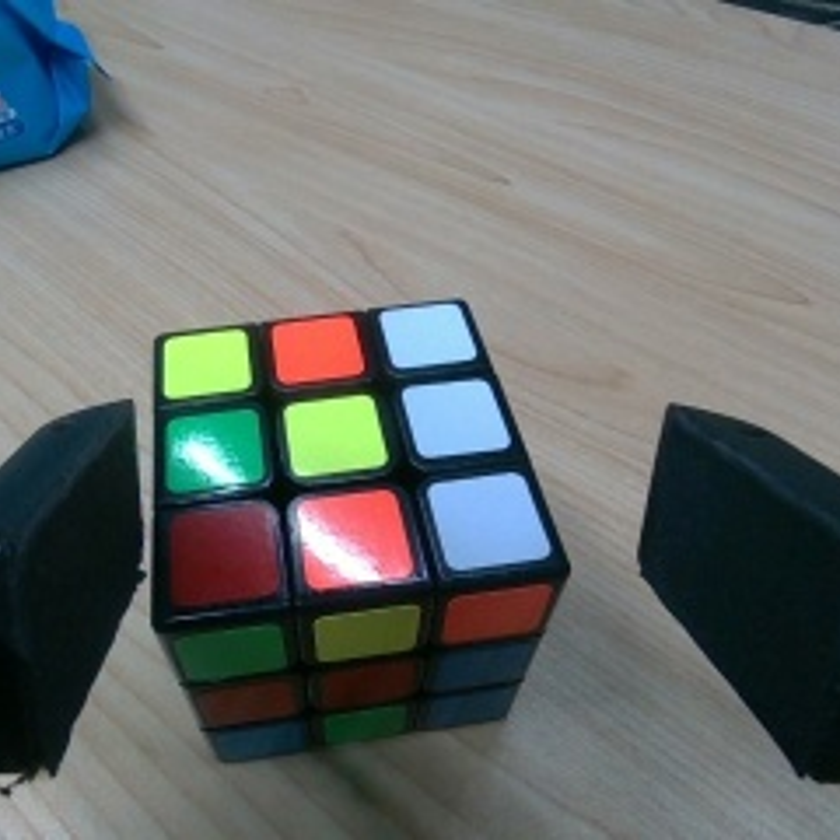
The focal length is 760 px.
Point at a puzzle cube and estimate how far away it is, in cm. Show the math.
Position in the image: (362, 568)
Opposite edges: (155, 554), (540, 499)
Apparent size = sqrt((540 - 155)**2 + (554 - 499)**2) = 389 px
Real size ~ 4.6 cm
Depth = focal length * real size / apparent size = 760 * 4.6 / 389 = 9.0 cm
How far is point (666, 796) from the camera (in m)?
0.132
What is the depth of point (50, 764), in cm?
7.0
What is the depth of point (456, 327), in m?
0.115
